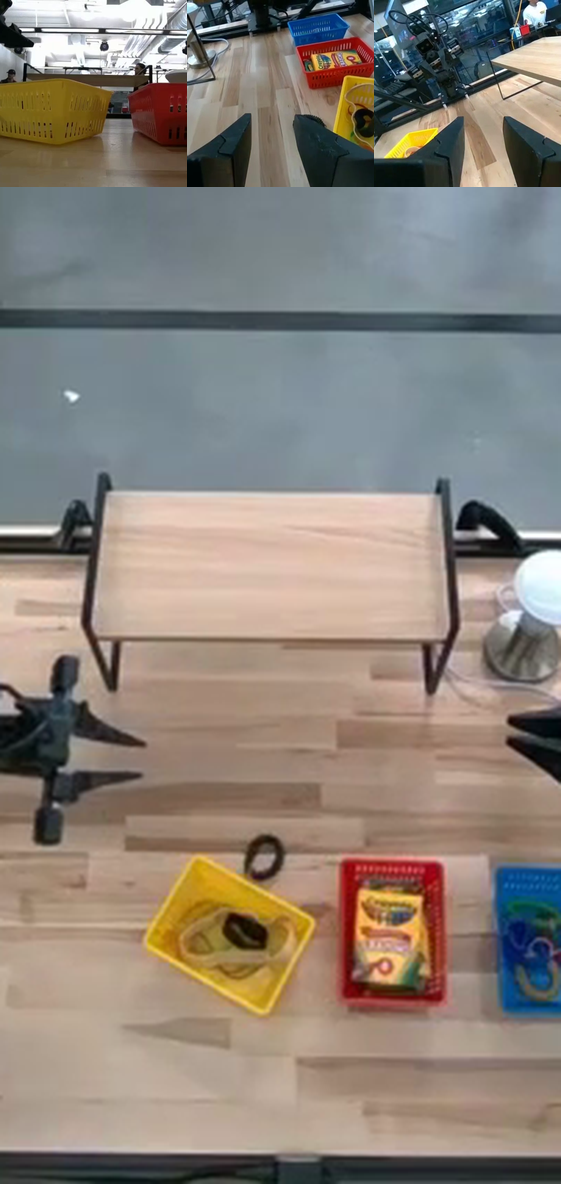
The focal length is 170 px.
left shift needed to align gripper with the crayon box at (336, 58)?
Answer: no
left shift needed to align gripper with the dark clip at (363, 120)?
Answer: no
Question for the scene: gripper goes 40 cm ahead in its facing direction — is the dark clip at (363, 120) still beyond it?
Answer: no
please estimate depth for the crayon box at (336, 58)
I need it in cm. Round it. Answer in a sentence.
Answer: By my estimate, the crayon box at (336, 58) is 37 cm from the camera.
